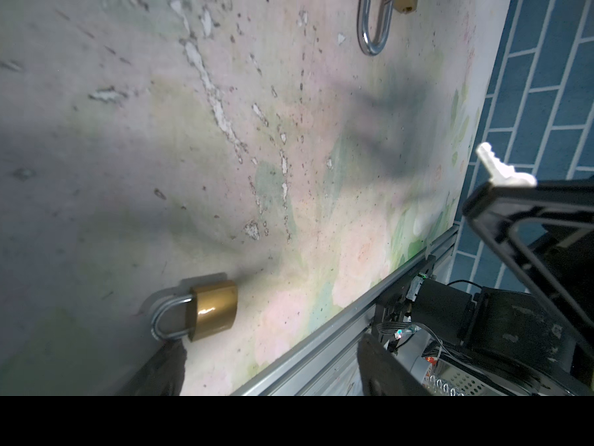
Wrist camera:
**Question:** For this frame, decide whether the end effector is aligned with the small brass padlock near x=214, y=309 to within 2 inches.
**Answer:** Yes.

